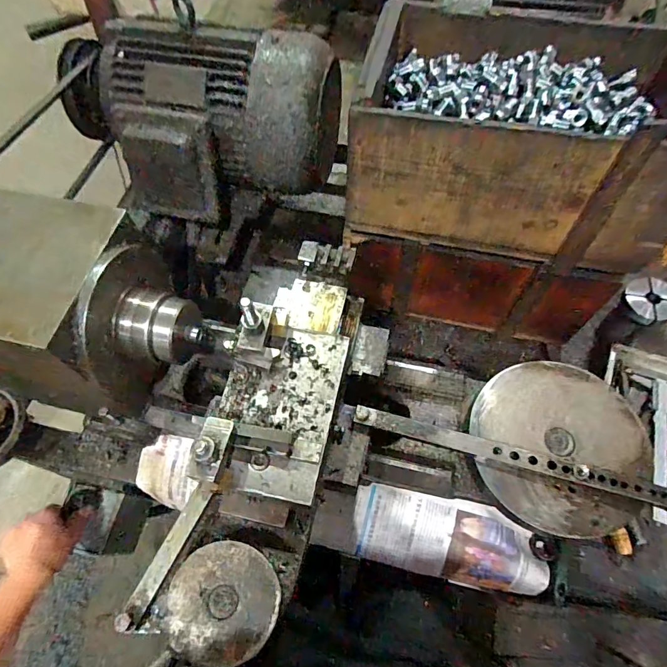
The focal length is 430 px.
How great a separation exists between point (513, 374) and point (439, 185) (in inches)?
8.84

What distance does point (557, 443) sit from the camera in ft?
1.475

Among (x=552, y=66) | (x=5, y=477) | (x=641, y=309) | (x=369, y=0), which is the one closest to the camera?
(x=552, y=66)

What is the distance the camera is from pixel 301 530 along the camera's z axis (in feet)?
1.318

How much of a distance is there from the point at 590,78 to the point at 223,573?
25.71 inches

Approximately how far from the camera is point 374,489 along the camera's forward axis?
0.523 meters

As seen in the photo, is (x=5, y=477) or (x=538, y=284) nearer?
(x=538, y=284)

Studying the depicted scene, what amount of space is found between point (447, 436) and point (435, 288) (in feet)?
0.872

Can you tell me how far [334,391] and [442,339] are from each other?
31.3cm

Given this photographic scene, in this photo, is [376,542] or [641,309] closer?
[376,542]

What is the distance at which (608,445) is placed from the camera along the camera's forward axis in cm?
44.7

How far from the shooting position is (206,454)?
336 millimetres

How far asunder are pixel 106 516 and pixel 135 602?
305 millimetres

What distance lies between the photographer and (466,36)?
577mm

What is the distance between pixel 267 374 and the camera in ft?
1.416

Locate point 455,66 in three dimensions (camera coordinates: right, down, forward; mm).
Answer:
(139, -298, 526)

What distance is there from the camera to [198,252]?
2.209 feet

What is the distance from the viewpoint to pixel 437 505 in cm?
51.0

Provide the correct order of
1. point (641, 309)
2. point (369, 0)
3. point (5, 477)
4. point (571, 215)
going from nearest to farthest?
point (571, 215), point (641, 309), point (369, 0), point (5, 477)

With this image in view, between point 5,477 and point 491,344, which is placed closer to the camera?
point 491,344

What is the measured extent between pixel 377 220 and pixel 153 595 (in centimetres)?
46.1

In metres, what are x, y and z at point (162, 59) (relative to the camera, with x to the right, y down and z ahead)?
(-0.213, -0.335, 0.570)

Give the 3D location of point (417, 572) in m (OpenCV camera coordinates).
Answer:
(0.106, 0.303, 0.506)
